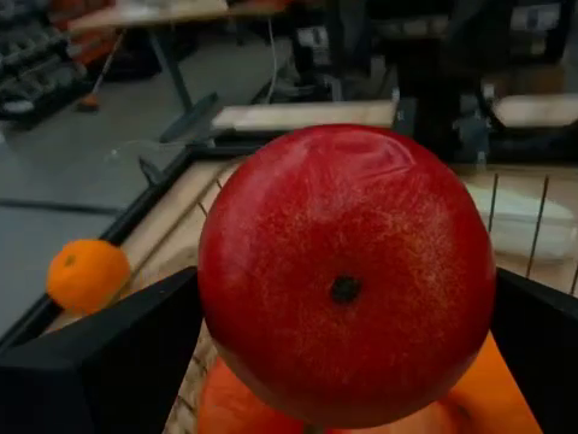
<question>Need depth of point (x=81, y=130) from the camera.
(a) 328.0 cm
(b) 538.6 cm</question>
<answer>a</answer>
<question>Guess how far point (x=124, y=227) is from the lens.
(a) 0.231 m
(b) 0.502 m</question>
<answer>b</answer>
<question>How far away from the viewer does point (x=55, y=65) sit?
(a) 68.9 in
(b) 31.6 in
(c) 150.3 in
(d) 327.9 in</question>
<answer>c</answer>
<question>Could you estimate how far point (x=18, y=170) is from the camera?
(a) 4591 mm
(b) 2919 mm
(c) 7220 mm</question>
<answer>b</answer>
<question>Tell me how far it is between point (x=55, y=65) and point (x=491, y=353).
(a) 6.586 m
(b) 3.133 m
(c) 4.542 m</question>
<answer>c</answer>
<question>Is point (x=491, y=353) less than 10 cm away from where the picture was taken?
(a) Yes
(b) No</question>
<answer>b</answer>
